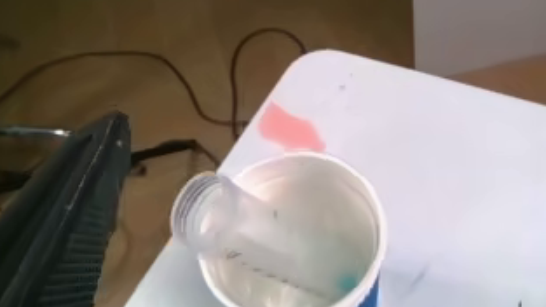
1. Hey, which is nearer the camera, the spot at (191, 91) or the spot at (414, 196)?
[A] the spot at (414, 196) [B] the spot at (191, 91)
[A] the spot at (414, 196)
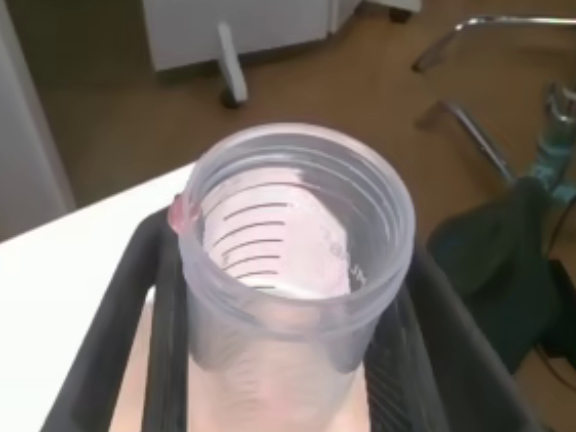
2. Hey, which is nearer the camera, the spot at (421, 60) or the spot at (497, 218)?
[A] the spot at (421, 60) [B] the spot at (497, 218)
[B] the spot at (497, 218)
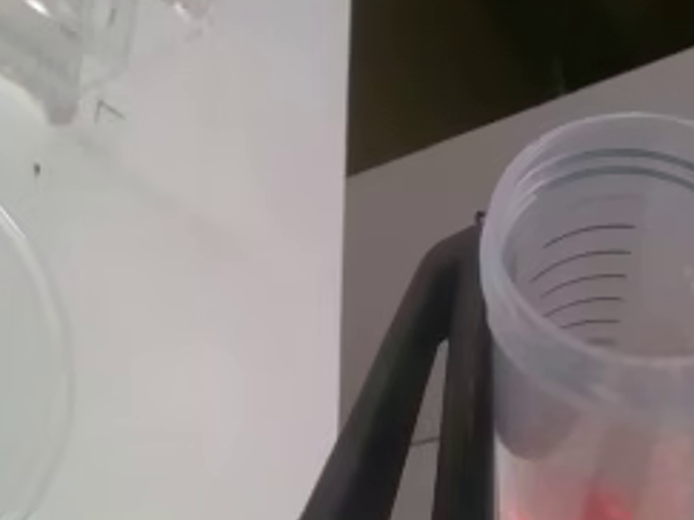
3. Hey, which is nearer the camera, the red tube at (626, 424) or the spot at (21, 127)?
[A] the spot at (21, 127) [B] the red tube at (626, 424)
[B] the red tube at (626, 424)
